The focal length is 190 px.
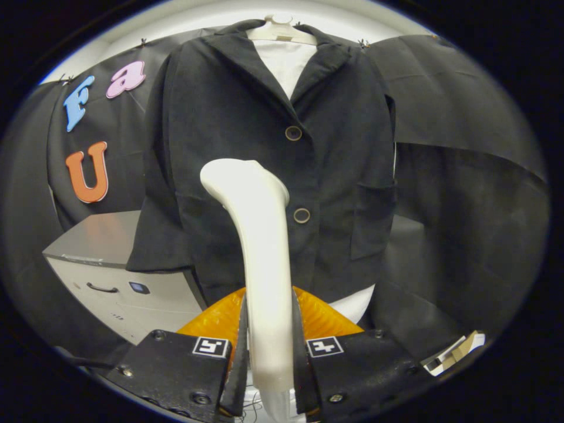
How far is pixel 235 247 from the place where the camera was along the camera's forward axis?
0.240m

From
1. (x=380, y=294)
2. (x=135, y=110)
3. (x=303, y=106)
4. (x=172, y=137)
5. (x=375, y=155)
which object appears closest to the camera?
(x=172, y=137)

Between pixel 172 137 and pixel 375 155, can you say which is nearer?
pixel 172 137

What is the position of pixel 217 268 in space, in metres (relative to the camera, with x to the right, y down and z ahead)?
(-0.088, 0.090, 0.240)

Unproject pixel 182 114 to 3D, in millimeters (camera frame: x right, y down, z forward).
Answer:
(-128, -147, 190)

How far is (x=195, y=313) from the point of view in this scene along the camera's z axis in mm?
323

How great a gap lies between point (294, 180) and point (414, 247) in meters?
0.823

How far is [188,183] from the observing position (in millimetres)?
209

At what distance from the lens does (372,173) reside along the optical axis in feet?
0.879

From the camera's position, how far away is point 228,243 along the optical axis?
9.26 inches

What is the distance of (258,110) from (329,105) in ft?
0.354

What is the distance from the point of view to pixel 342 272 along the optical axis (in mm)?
293

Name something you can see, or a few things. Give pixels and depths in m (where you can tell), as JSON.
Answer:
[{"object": "pale hanger", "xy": [282, 32]}, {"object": "garment steamer", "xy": [259, 247], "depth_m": 0.126}, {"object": "patch pocket", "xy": [373, 220], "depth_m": 0.285}, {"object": "black jacket", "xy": [267, 146], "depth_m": 0.223}, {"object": "grey cabinet", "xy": [120, 276], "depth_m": 0.238}]

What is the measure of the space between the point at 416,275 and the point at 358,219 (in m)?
0.780

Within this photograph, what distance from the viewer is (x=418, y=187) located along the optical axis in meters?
0.686

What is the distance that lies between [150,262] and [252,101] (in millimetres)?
301

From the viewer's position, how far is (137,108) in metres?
0.446

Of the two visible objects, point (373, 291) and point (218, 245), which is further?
point (373, 291)
